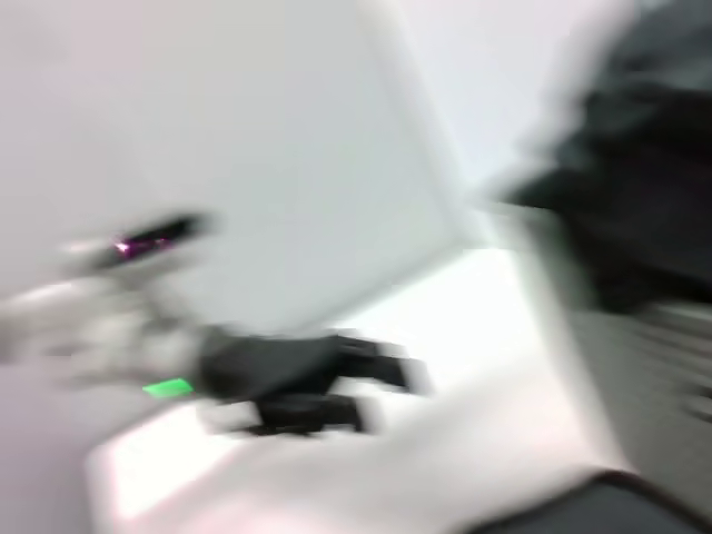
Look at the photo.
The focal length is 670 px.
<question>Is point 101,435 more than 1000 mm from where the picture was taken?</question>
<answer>No</answer>
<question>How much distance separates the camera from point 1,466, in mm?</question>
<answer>782 mm</answer>
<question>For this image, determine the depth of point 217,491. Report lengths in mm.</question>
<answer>619 mm</answer>
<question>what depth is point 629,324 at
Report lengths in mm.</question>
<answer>359 mm</answer>
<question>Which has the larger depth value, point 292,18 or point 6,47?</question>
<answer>Point 292,18</answer>
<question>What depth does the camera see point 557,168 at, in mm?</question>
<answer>378 mm</answer>
